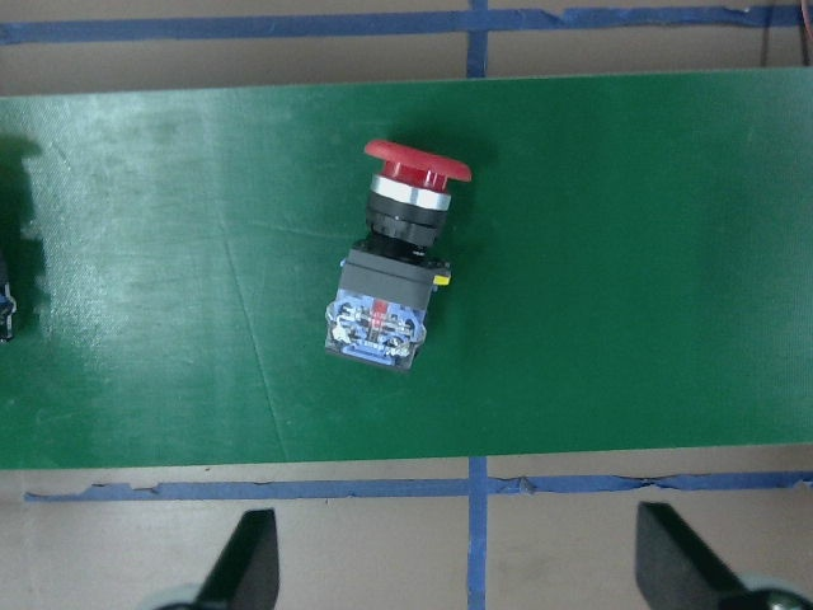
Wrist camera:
1. whats the distance to the red-capped button from the gripper fingers
A. 171mm B. 118mm
B.
